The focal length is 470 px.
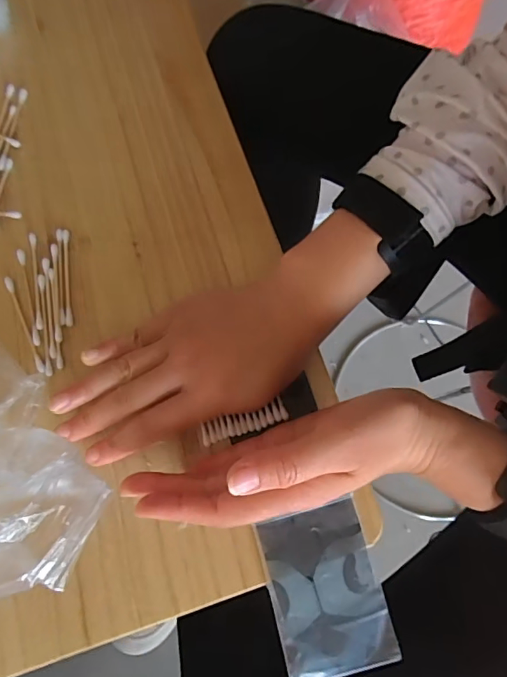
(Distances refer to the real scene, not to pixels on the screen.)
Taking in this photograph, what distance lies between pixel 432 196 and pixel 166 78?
9.42 inches

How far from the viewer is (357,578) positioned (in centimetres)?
28.4

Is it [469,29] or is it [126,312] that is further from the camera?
[469,29]

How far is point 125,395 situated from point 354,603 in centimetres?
18.3

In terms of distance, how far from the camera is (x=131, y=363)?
0.274 metres

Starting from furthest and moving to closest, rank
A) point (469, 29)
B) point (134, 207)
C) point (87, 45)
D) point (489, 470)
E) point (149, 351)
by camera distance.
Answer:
point (469, 29), point (87, 45), point (134, 207), point (149, 351), point (489, 470)

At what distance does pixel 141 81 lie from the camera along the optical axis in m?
0.378

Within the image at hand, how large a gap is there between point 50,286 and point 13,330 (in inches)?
1.52

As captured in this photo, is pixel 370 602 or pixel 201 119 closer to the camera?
pixel 370 602

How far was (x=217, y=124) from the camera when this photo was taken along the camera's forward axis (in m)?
0.368

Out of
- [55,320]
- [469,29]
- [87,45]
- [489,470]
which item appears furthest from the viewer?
[469,29]

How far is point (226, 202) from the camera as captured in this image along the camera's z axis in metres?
0.350

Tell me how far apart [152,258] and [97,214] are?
54 millimetres

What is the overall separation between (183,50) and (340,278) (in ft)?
0.826

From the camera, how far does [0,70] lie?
367 millimetres

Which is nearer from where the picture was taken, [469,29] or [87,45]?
[87,45]

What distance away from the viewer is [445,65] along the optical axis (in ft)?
0.904

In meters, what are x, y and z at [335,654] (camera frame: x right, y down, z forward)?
(0.047, 0.183, 0.274)

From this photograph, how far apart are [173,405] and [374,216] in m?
0.158

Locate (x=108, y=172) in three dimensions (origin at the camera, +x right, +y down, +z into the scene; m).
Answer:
(-0.110, -0.126, 0.351)

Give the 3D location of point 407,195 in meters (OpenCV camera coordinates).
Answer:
(0.085, -0.079, 0.266)

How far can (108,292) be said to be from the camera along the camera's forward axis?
0.321 metres

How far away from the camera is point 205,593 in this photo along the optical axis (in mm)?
276
